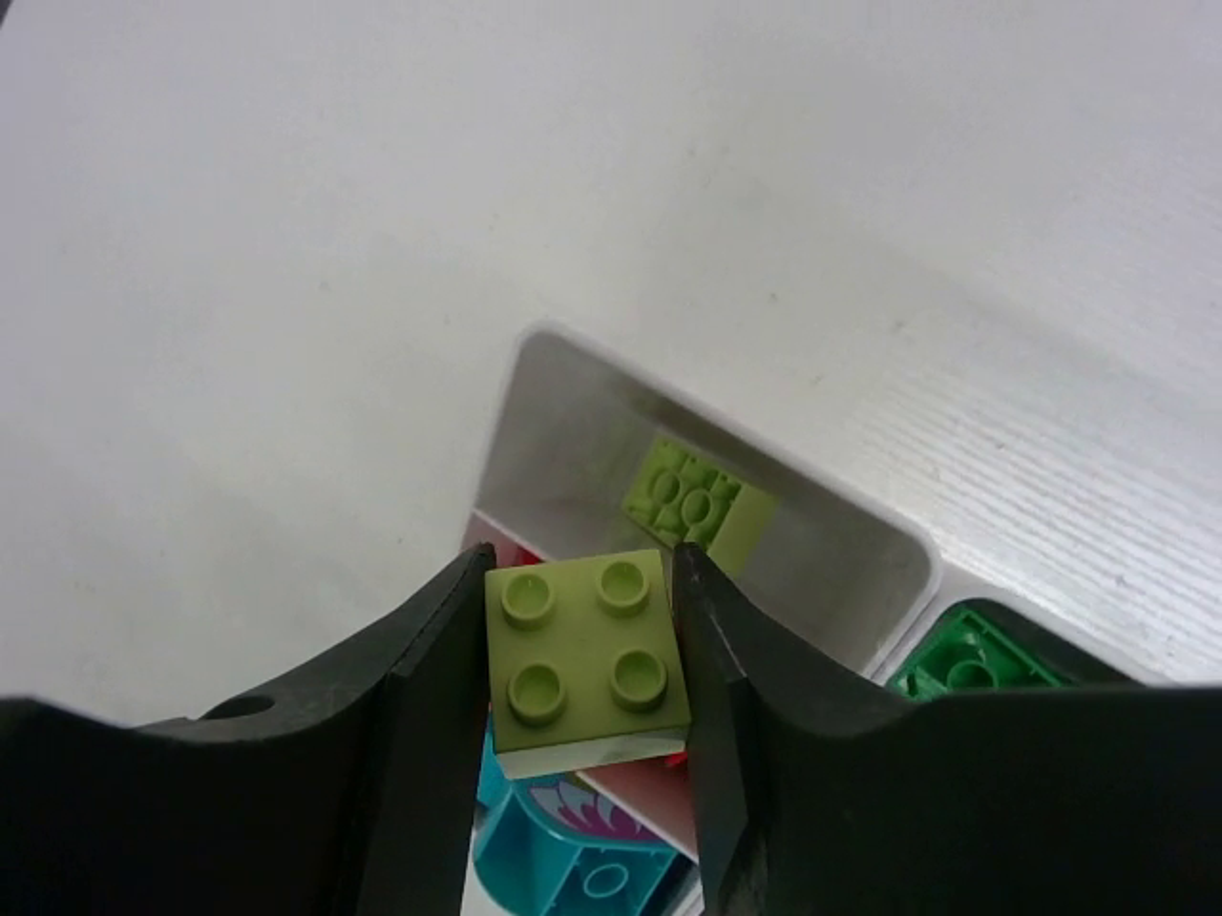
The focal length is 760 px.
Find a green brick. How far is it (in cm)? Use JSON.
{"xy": [583, 647], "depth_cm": 12.5}
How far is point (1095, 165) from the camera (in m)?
0.244
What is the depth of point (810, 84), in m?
0.270
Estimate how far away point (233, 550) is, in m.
0.336
